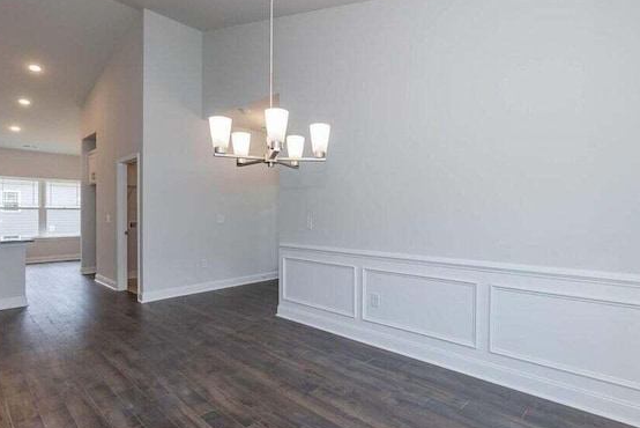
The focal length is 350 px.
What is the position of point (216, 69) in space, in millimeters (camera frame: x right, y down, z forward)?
(-1499, -2100, 5166)

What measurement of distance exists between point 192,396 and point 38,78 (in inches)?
254

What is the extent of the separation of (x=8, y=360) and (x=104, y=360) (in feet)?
2.67

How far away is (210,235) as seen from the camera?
5.53 meters

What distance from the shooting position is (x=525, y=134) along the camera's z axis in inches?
95.5

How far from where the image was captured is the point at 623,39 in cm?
207

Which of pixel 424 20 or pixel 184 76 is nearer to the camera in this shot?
pixel 424 20

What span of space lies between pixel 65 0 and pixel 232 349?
4.77 meters

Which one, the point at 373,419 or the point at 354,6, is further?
the point at 354,6

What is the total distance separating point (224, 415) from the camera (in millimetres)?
2196

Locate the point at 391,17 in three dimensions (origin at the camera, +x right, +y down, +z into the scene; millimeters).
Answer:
(653, -1782, 3152)

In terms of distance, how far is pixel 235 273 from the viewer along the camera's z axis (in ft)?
19.1

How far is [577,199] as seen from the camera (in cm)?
222

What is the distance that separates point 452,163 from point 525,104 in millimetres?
644

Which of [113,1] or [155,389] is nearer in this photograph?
[155,389]

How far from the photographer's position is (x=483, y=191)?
2612mm

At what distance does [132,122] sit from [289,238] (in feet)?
10.0

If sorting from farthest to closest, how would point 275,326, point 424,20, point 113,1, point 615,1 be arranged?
point 113,1
point 275,326
point 424,20
point 615,1

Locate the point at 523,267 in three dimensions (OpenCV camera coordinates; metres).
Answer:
(1.48, 0.39, 2.43)

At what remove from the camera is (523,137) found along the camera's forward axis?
2.43m

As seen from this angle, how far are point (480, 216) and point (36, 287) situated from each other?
22.7 ft

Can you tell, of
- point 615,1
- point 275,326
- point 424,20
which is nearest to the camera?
point 615,1

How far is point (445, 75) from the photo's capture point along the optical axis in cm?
282
